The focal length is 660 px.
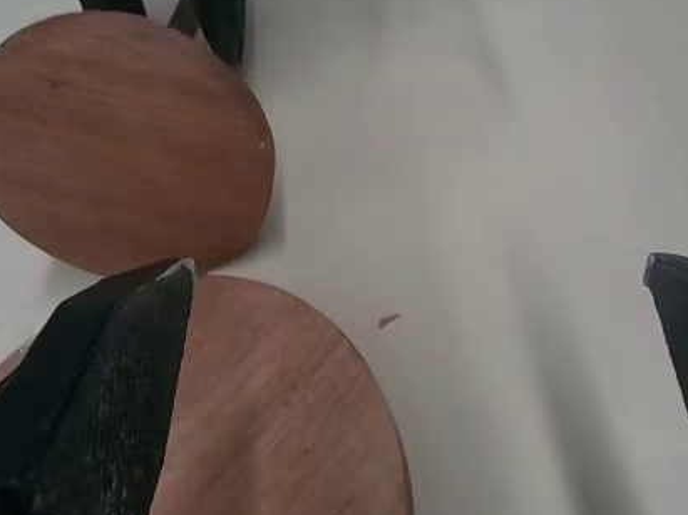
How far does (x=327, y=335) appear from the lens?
0.592ft

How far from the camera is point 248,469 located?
0.533 ft

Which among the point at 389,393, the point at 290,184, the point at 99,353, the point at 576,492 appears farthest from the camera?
the point at 290,184

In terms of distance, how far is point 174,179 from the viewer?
0.633ft

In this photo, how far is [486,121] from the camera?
0.229m

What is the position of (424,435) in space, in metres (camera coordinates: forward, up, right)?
(0.168, -0.045, 0.020)

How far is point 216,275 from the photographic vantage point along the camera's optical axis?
20.2cm

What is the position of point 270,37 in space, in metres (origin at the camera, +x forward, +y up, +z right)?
(0.292, 0.099, -0.033)

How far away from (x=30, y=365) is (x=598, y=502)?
129 mm

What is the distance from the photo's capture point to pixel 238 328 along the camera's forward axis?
0.188m

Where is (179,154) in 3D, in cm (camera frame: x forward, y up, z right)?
(18.8, 2.9, -4.6)

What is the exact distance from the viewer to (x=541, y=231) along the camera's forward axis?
196 millimetres

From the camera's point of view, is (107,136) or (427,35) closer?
(107,136)

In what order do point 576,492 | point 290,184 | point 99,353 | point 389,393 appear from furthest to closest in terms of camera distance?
point 290,184, point 389,393, point 576,492, point 99,353

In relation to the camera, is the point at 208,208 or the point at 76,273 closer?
the point at 208,208

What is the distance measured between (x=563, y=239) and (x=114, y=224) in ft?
0.440

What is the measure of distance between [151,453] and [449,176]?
6.07 inches

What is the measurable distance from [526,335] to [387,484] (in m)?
0.056

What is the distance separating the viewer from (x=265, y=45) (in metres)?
0.290

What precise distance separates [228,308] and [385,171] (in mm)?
73

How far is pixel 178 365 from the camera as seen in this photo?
98mm
